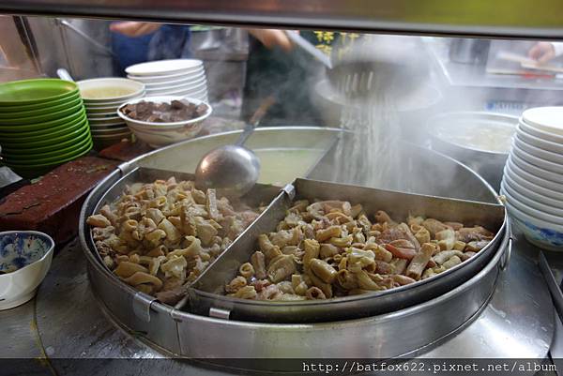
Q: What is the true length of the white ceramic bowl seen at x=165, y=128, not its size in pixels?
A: 128 mm
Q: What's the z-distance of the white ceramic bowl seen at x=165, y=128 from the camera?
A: 942 mm
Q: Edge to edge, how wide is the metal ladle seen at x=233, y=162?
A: 76 mm
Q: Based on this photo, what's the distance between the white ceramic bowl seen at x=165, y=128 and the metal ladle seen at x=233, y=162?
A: 142 mm
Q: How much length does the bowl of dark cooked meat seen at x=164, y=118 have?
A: 141 mm
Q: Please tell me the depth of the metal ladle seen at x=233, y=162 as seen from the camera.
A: 866 mm
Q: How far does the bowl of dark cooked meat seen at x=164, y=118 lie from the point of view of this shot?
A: 959 mm
